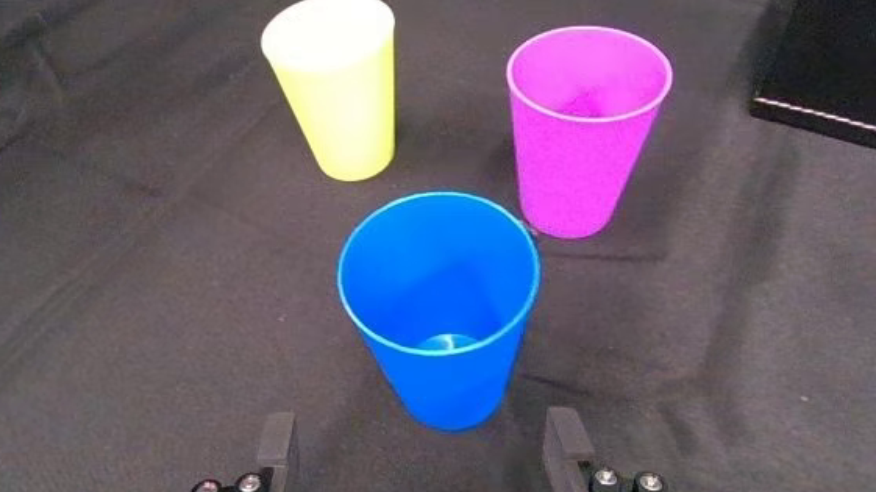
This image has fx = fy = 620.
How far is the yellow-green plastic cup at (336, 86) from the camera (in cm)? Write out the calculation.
True size ≈ 5.5 cm
Edge pixels: (281, 86), (394, 86)
Size in pixels = 394 − 281 = 113 px
Depth = focal length × true size ÷ size in pixels = 620 × 5.5 ÷ 113 = 30.2 cm
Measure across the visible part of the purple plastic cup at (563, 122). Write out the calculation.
True size ≈ 5.7 cm
Edge pixels: (511, 98), (637, 156)
Size in pixels = √((637 − 511)² + (156 − 98)²) = 139 px
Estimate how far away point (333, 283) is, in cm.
29.8
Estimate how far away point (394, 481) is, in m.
0.235
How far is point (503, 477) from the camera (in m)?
0.230
